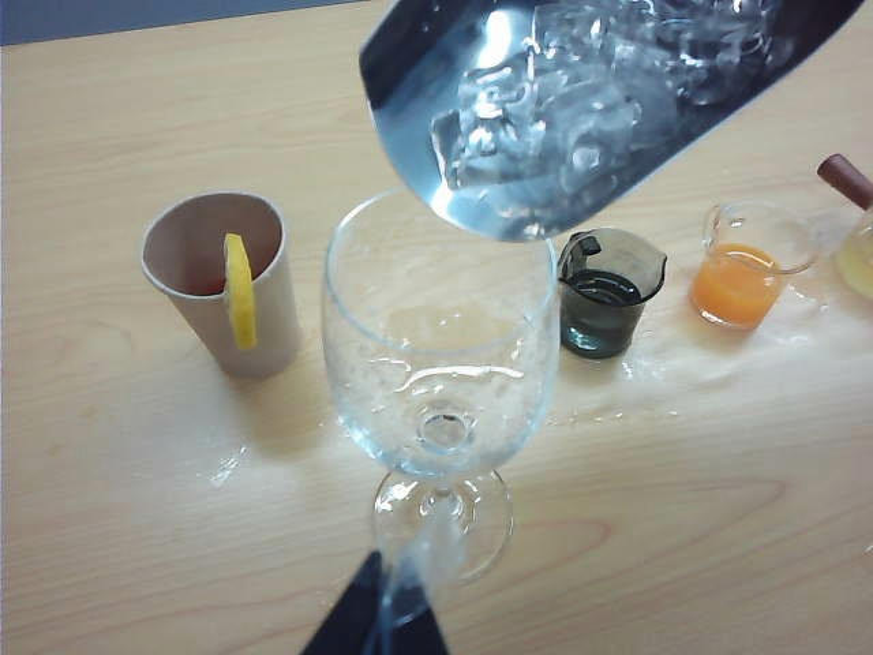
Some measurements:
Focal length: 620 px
How far must you still advance to be level with the scoop at 426,41 (cm)? No need to be exact. Format: JSON -> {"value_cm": 12}
Where do I need to move, side to side and up and down, to be pointing at the scoop at 426,41 (cm)? No need to be exact. Format: JSON Use signs: + is left and down. -> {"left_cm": 0, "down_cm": -7}
